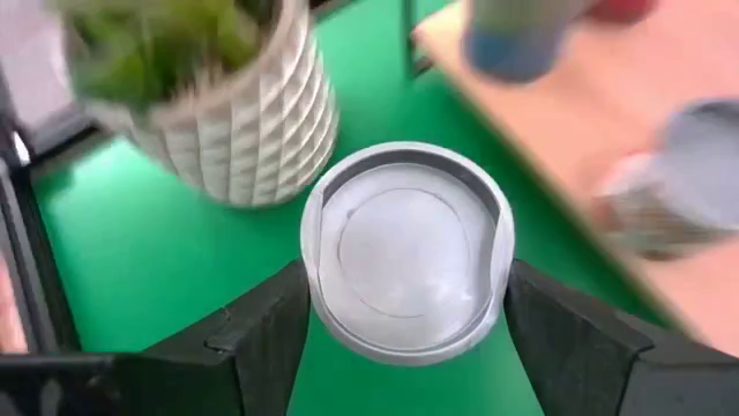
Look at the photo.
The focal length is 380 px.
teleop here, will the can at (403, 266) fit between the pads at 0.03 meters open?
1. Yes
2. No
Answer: 2. No
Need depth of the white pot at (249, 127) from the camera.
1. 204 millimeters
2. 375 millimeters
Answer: 1. 204 millimeters
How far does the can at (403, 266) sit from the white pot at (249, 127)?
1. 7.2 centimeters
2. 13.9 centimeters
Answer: 2. 13.9 centimeters
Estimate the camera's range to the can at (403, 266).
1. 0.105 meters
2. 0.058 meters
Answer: 1. 0.105 meters
